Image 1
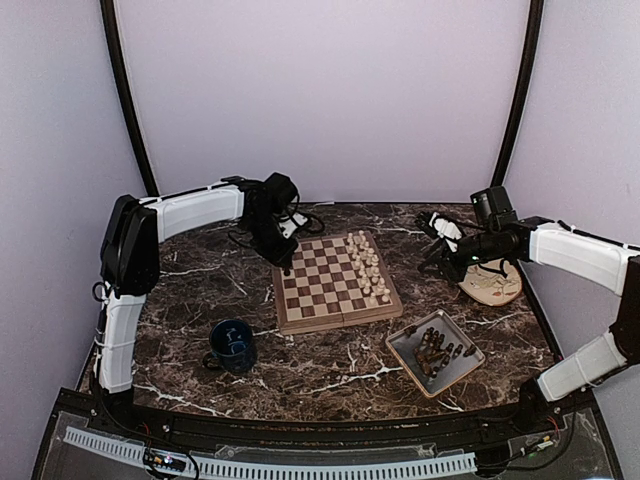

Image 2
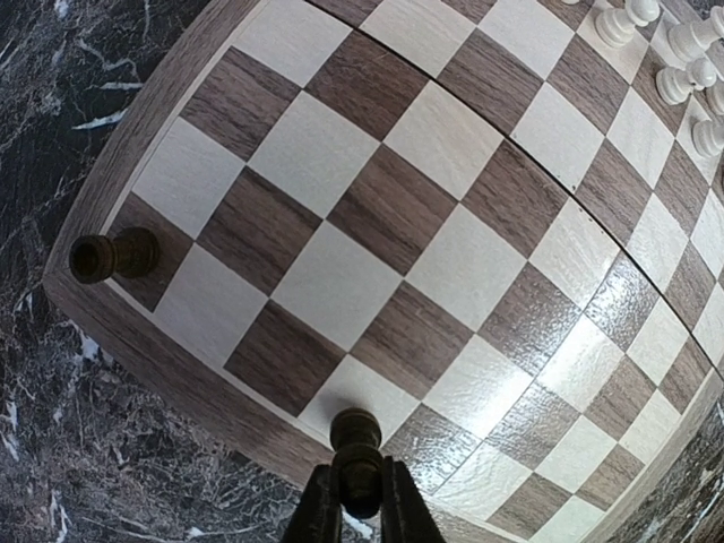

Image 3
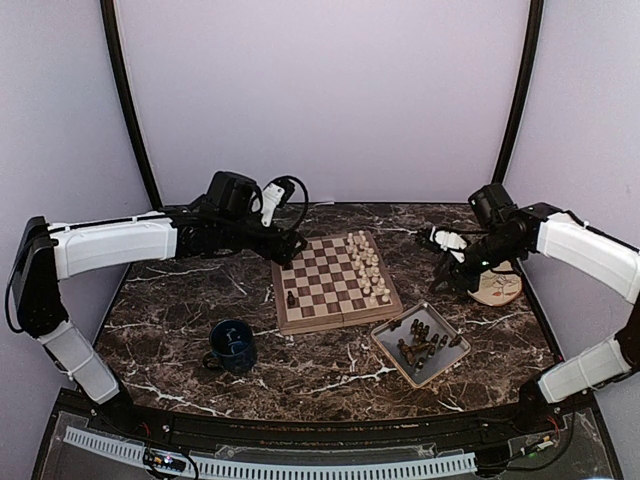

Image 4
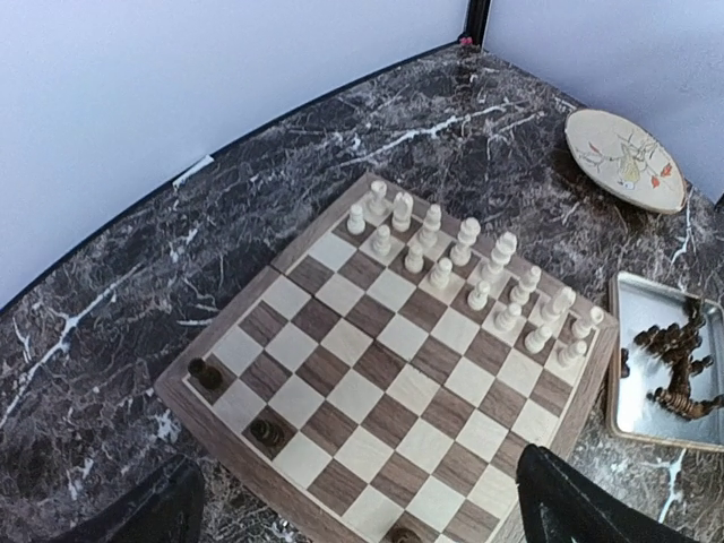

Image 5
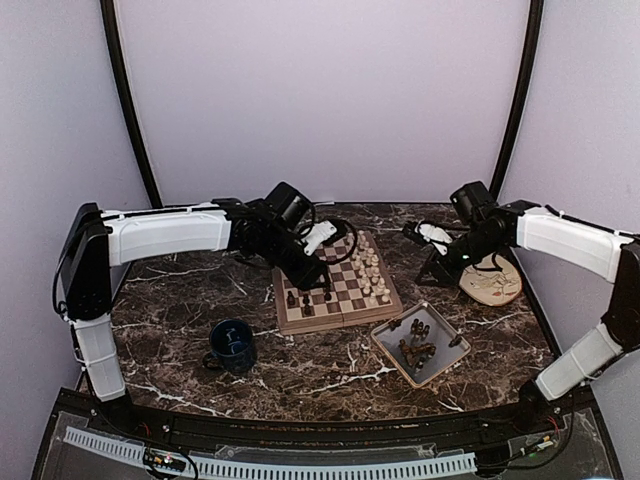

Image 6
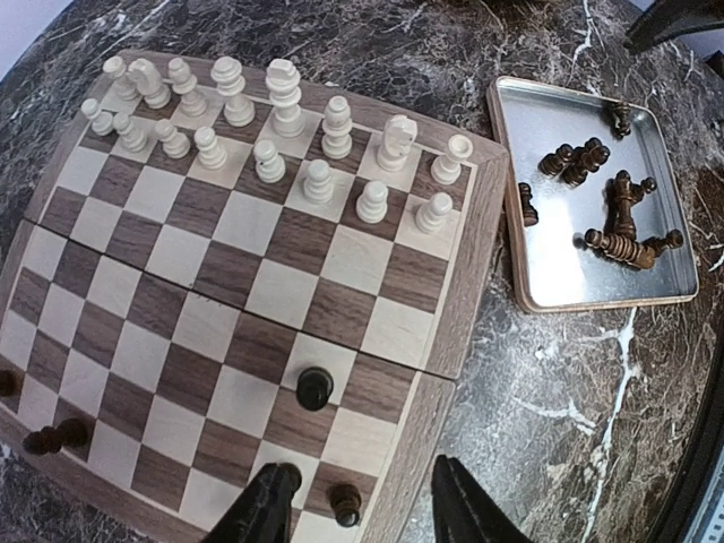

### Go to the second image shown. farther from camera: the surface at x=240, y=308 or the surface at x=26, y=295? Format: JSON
{"estimate": "surface at x=26, y=295"}

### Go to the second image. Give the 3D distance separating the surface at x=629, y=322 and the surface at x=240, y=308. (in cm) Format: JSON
{"estimate_cm": 14.4}

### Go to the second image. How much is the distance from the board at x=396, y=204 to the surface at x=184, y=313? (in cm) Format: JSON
{"estimate_cm": 7.8}

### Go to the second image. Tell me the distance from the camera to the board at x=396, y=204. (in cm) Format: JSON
{"estimate_cm": 11.8}

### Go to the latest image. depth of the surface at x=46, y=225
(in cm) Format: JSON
{"estimate_cm": 19.2}

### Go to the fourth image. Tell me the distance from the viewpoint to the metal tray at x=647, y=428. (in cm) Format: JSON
{"estimate_cm": 26.0}

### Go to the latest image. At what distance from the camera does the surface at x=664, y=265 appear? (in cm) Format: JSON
{"estimate_cm": 23.5}

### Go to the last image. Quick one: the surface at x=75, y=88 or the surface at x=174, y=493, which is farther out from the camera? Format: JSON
{"estimate": "surface at x=75, y=88"}

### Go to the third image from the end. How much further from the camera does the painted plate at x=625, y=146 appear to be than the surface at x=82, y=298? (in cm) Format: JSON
{"estimate_cm": 10.5}

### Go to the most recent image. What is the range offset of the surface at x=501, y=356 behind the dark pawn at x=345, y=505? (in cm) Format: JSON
{"estimate_cm": 6.3}

